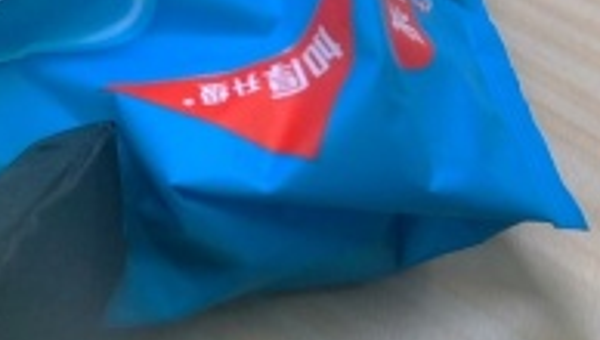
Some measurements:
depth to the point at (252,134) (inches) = 3.6
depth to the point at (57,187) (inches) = 3.1
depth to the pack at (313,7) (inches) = 3.6
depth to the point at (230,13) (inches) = 3.7
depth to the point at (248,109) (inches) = 3.6
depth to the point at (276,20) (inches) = 3.7
